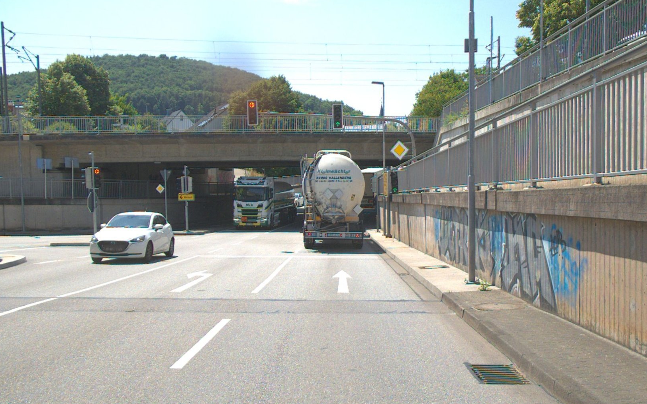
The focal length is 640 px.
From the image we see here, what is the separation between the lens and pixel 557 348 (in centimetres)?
652

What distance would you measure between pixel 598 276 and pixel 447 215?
33.3 ft

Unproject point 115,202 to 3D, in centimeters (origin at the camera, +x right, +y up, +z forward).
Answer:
(-1462, -6, 4604)

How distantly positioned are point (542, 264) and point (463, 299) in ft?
5.11

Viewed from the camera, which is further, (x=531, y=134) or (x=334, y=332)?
(x=531, y=134)

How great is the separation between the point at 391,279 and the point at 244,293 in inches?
162

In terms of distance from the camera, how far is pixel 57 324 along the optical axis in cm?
901

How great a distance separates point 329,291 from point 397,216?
1785 centimetres

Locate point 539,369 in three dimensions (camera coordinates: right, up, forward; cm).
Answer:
(202, -149, 591)

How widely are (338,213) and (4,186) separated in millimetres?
30409

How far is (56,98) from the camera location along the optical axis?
245 ft

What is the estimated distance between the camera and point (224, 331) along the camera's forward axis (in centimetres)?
849

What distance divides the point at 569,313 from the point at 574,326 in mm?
494

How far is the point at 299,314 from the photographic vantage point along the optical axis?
994 cm

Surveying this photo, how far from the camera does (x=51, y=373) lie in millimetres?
6317

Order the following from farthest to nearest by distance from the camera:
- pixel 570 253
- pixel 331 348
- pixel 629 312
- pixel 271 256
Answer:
pixel 271 256 → pixel 570 253 → pixel 331 348 → pixel 629 312

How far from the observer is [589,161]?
7673mm

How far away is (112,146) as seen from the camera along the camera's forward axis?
153 ft

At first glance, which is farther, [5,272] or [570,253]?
[5,272]

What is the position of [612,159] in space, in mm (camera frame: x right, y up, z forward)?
(3183, 445, 6947)

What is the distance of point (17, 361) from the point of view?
22.5 ft

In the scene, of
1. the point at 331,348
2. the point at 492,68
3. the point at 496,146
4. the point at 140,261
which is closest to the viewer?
the point at 331,348
